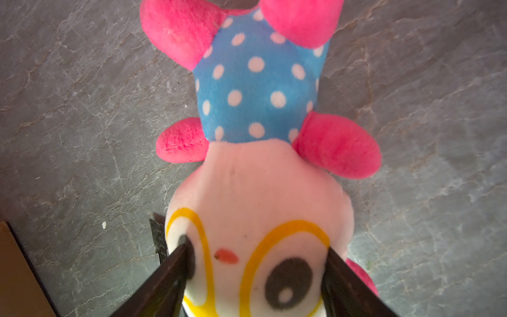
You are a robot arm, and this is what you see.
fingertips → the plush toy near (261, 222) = 0.033 m
